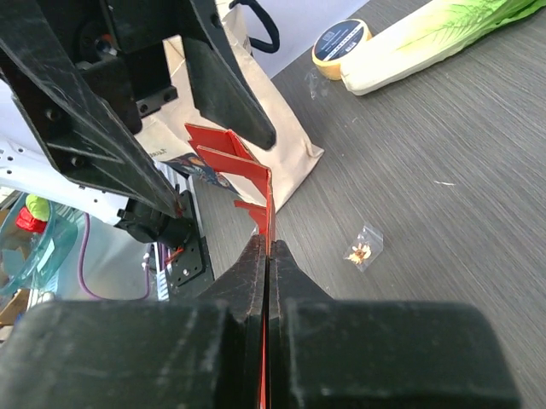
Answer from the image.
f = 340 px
> Compute the norm of the vector from the small plastic bag at pixel (x=363, y=249) to the tape roll at pixel (x=339, y=43).
Close to 37.3 centimeters.
> Camera-to-surface at (x=270, y=154) range?
Around 50.2 centimeters.
> What's the z-distance of the small plastic bag at pixel (x=363, y=249) from the camera?
Roughly 44.4 centimeters.
> Given the surface at (x=406, y=127) and the tape roll at pixel (x=339, y=43), return the one farther from the camera.
That's the tape roll at pixel (x=339, y=43).
> how far apart the surface at (x=383, y=63) and the surface at (x=270, y=154)
That's roughly 21.4 centimeters.
> What depth does the camera see the surface at (x=335, y=241) at?
Around 47.2 centimeters.
> Distance from camera to the surface at (x=306, y=269): does it exceed 100 centimeters? True or false?
false
